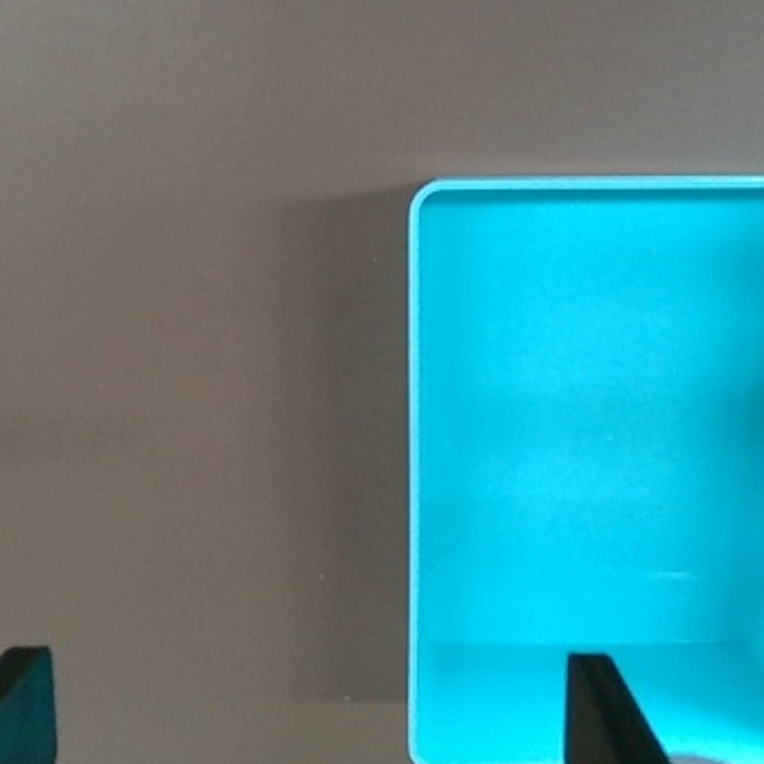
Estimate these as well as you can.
How far would my fingertips travel in a straight line to get to the cyan plastic bin located at (x=668, y=372) (m)? No need to be exact. Just the number.
0.40

